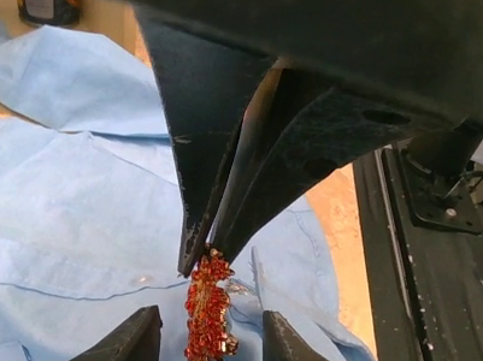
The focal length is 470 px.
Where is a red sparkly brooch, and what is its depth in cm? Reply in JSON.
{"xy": [211, 342], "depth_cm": 14.3}
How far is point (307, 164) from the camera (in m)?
0.109
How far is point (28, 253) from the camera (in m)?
0.324
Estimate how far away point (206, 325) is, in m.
0.146
